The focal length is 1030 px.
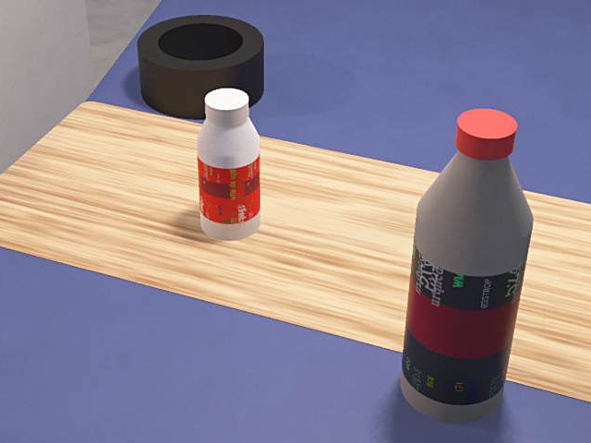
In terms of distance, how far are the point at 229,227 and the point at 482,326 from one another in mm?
241

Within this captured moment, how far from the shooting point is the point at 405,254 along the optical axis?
0.75m

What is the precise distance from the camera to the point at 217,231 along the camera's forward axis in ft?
2.48

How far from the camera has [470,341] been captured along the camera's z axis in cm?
57.6

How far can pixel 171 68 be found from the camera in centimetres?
87.8

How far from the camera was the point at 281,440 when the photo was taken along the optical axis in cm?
60.1

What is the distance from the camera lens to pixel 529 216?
55.3cm

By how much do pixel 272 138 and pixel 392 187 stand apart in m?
0.12

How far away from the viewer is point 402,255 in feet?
2.45

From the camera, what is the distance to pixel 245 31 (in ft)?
3.07

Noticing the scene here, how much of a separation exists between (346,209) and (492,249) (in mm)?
262

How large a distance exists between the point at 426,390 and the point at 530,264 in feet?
0.57

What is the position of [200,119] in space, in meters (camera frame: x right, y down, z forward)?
(-0.083, -0.089, 0.902)

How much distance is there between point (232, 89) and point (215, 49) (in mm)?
251

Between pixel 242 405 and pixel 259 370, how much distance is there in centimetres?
3.2

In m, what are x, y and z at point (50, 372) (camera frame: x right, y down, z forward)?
(-0.154, 0.095, 0.645)

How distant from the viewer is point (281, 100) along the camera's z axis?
93.3 cm

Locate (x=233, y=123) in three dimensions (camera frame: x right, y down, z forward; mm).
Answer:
(-43, -68, 710)
